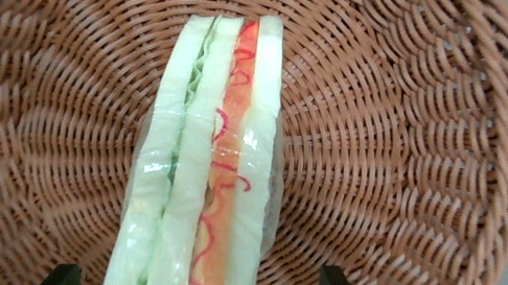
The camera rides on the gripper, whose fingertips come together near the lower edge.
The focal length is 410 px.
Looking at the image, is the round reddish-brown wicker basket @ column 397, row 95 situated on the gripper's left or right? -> From what I can see, right.
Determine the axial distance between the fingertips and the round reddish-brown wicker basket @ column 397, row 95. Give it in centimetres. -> Something like 6.3 centimetres.
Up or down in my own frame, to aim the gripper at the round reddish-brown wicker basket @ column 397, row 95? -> You'd move up.
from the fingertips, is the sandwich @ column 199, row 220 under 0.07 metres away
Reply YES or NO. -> YES.
